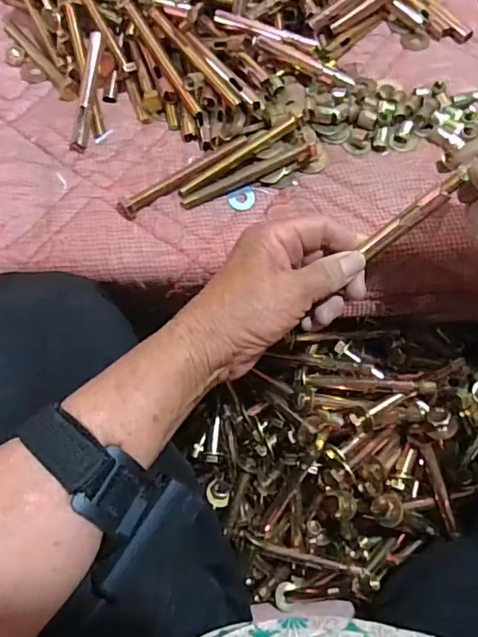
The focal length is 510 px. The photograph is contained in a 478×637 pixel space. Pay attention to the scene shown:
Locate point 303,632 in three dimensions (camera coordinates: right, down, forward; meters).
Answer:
(0.041, 0.199, 0.321)

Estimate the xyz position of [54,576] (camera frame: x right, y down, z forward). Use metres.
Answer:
(-0.088, 0.123, 0.241)

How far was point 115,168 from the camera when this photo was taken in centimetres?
39.1

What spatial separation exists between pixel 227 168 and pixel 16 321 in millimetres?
186

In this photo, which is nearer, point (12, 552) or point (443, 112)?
point (12, 552)

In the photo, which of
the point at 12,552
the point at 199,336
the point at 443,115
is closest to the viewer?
the point at 12,552

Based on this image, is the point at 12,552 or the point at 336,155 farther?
the point at 336,155

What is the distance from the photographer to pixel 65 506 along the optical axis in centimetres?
24.4

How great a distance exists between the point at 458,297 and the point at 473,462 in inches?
7.70

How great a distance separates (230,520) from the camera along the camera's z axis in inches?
18.50

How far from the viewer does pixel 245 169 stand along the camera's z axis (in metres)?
0.38

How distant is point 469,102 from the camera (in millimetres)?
403

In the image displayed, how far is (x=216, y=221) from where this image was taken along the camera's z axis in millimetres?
372

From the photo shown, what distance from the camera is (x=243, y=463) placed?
0.48 metres

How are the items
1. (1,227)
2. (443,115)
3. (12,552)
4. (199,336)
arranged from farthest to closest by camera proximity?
(443,115) → (1,227) → (199,336) → (12,552)

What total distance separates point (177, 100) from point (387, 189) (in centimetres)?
17.9

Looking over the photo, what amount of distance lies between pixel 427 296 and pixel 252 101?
203 millimetres

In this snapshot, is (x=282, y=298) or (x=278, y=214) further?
(x=278, y=214)

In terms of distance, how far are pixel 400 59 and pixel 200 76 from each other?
17.8 centimetres

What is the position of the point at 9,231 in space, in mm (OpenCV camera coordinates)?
(-164, -62, 363)

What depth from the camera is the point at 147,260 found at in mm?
363

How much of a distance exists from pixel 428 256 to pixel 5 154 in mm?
333

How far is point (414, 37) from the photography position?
44.5cm
